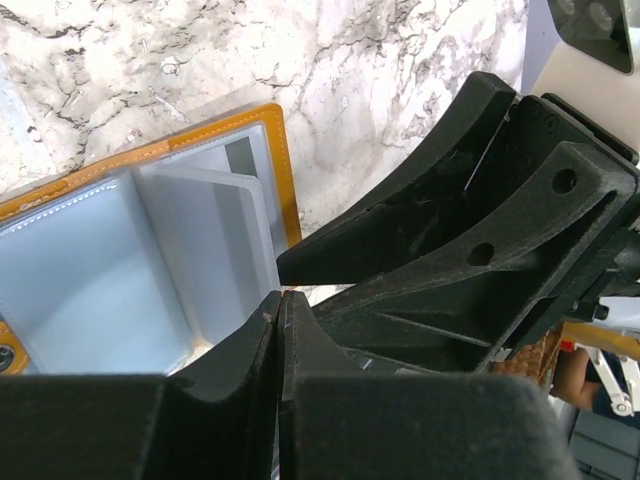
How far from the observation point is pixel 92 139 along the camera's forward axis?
15.9 centimetres

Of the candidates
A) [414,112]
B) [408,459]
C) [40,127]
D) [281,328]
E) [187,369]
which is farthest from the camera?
[414,112]

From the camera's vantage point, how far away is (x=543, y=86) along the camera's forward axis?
168 millimetres

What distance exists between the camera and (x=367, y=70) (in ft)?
0.966

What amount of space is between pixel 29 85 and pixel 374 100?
0.222m

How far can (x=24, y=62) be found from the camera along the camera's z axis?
0.447ft

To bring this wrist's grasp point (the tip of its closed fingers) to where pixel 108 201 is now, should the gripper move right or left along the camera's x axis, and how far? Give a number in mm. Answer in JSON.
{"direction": "left", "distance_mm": 66}

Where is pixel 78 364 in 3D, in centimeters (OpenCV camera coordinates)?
(-9.2, 4.7, 16.0)

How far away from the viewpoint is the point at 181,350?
8.06 inches

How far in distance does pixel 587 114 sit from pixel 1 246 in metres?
0.200

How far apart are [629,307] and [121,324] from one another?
38.8 cm

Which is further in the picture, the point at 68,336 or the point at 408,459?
the point at 68,336

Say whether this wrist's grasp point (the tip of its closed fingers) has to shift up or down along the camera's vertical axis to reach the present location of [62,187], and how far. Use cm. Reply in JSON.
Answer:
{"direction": "up", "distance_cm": 3.9}

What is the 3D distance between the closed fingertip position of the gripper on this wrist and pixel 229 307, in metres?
0.050

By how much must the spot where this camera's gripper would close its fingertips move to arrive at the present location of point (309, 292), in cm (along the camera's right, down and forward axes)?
(0.5, 1.5, 14.4)

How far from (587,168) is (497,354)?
0.086m

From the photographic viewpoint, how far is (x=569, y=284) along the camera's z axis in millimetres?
155

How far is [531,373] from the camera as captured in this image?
79.1 cm

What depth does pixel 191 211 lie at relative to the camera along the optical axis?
0.571 feet

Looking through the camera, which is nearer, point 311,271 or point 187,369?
point 187,369

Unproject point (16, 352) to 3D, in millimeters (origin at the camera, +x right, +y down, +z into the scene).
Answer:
(-101, 37, 138)

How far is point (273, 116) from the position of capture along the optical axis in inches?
8.57

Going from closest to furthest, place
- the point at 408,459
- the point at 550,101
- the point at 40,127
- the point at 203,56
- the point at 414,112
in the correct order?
the point at 408,459 → the point at 40,127 → the point at 550,101 → the point at 203,56 → the point at 414,112

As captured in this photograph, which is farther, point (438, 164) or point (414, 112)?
point (414, 112)

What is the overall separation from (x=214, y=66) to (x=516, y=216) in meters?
0.142

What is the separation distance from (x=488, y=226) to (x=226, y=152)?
114 millimetres

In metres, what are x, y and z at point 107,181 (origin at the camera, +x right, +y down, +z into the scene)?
(-0.079, -0.022, 0.158)
